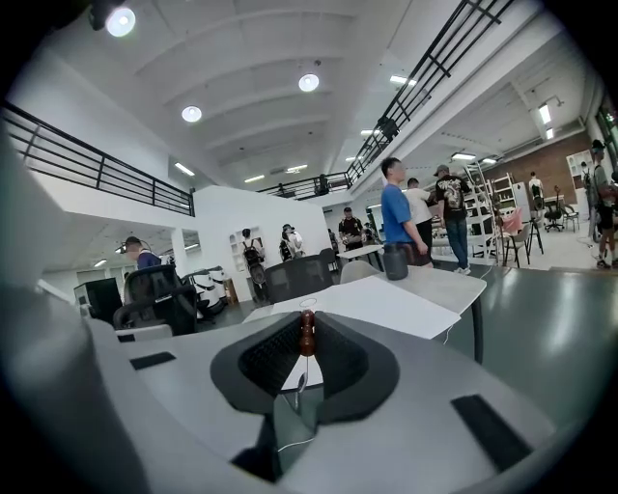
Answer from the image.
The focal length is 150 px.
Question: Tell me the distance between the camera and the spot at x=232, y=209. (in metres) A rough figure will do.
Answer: 3.9

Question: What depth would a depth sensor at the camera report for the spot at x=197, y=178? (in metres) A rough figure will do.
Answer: 5.9

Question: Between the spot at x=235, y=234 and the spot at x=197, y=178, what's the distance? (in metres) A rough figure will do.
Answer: 5.2

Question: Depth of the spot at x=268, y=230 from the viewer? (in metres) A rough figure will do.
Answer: 4.0

